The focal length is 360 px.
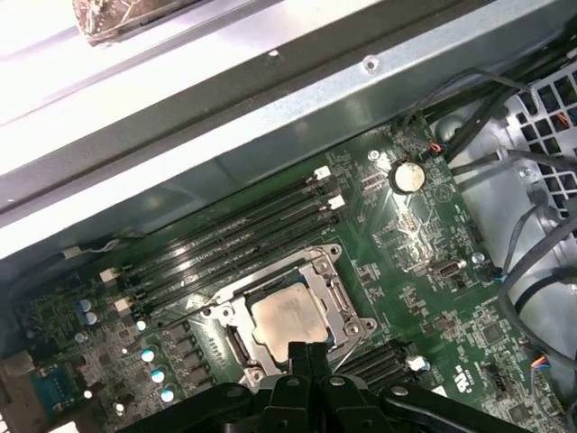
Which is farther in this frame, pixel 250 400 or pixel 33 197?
pixel 250 400

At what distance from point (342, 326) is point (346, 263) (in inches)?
1.60

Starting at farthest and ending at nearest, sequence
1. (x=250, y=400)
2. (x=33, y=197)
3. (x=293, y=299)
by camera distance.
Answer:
(x=293, y=299)
(x=250, y=400)
(x=33, y=197)

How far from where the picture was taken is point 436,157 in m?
0.232

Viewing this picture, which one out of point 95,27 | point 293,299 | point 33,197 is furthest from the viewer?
point 95,27

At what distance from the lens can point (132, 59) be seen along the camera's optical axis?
0.263 m

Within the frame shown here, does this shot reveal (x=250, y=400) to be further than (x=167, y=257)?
No

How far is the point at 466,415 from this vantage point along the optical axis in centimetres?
9.6

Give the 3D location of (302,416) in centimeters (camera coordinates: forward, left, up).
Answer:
(9.2, -0.4, -5.0)

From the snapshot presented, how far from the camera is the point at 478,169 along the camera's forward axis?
0.261 meters

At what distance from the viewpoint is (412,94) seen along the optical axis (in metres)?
0.193

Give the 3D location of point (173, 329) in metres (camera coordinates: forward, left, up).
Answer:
(0.230, 0.073, -0.070)

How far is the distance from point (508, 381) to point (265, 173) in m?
0.219

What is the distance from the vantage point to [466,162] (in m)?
0.261

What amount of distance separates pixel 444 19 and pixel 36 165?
0.110 metres

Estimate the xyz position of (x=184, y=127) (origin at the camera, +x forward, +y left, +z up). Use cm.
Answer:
(9.0, 2.6, 2.3)

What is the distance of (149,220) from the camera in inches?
8.59

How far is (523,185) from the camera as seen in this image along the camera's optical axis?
10.26 inches

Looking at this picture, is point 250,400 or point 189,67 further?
point 189,67

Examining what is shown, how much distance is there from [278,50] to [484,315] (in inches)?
9.23

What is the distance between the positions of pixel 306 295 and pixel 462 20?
0.573 feet

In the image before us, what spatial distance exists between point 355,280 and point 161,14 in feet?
0.776

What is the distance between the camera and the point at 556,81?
0.211 metres
